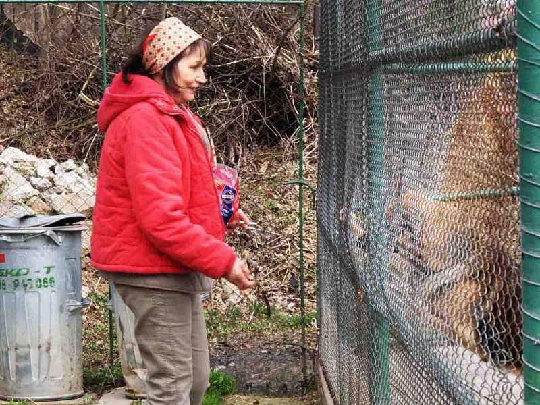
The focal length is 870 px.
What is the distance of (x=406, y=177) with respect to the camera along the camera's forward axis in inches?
99.7

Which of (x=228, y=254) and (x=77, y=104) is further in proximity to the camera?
(x=77, y=104)

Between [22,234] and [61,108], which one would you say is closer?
[22,234]

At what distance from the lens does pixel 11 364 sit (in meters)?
5.16

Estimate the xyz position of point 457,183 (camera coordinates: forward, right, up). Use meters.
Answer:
(2.00, 0.43, 0.04)

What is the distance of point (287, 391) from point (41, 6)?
21.3 ft

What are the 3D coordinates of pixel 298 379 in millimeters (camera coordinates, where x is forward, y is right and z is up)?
(5875, 194, -1194)

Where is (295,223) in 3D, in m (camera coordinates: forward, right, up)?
(8.74, 0.25, -0.21)

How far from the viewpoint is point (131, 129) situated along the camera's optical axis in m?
3.26

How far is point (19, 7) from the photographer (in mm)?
10492

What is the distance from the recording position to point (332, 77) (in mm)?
4625

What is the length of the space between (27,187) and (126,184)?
16.9 feet

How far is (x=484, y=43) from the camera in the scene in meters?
1.74

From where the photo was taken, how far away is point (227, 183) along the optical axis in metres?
3.97

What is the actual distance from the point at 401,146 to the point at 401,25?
36 centimetres

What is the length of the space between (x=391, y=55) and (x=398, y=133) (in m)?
0.25

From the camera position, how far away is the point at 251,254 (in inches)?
328

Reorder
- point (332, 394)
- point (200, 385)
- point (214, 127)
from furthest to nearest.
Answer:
point (214, 127)
point (332, 394)
point (200, 385)

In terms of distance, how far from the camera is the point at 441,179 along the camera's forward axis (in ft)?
6.94

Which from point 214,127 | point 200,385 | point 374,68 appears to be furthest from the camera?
point 214,127

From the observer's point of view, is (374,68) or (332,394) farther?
(332,394)

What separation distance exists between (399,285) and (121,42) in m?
6.87

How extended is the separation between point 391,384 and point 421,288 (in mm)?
735
